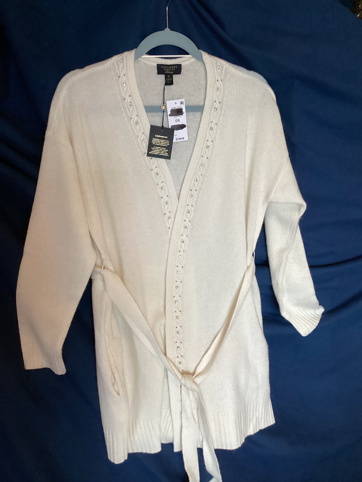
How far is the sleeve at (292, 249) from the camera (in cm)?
91.5
